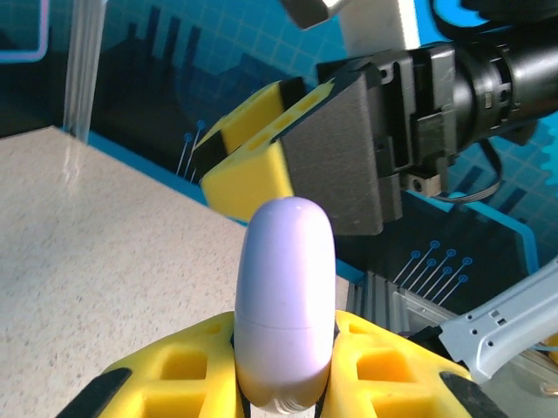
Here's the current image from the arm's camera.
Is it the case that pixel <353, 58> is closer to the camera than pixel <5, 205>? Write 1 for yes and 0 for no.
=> 1
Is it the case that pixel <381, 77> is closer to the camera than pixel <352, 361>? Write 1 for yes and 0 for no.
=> 0
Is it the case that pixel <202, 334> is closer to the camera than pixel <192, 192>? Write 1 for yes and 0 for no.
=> 1
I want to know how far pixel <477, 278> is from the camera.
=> Pixel <477, 278> sits about 684 millimetres away.
